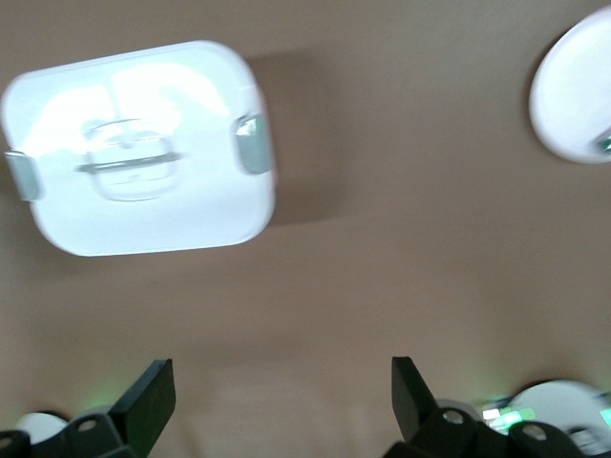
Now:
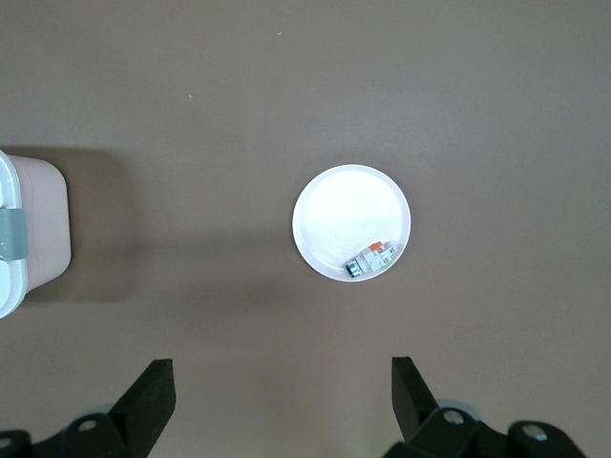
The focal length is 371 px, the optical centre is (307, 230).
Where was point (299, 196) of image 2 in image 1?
[540, 63]
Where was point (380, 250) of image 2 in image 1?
out of view
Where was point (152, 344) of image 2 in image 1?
[365, 259]
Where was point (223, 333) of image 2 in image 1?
[444, 238]
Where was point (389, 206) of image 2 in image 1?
out of view
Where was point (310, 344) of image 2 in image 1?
[546, 240]
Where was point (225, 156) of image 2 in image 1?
[441, 32]
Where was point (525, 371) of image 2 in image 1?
out of view
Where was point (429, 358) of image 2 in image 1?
out of view
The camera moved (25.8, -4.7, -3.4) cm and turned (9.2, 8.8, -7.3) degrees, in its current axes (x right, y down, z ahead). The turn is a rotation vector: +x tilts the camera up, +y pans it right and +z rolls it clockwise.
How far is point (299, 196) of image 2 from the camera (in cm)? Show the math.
Same point in image 1: (540, 63)
Lens distortion: small
Without the rotation = (540, 63) rotated by (-9.2, -8.8, 7.3) degrees = (471, 163)
Parallax in x = 471 − 299 = 172 px
Pixels from centre = 471 − 307 = 164 px
Depth = (focal length × move right − pixels from centre × move ahead) / parallax = (371 × 25.8 − 164 × (-3.4)) / 172 = (9571.8 − (-557.6)) / 172 = 10129.4 / 172 = 58.9 cm
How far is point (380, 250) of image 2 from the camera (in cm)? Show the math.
Same point in image 1: out of view, so can't triangulate
Estimated depth ≈ 56.9 cm
